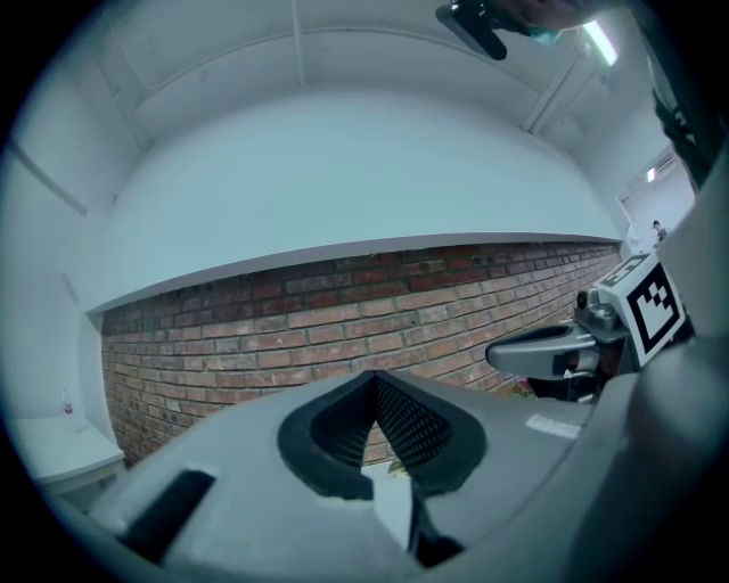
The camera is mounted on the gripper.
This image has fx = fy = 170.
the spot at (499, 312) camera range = 58.9 cm
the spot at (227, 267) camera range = 43.3 cm
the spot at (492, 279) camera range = 62.6 cm
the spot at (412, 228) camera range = 48.5 cm
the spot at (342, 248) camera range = 48.8 cm
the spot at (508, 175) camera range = 63.9 cm
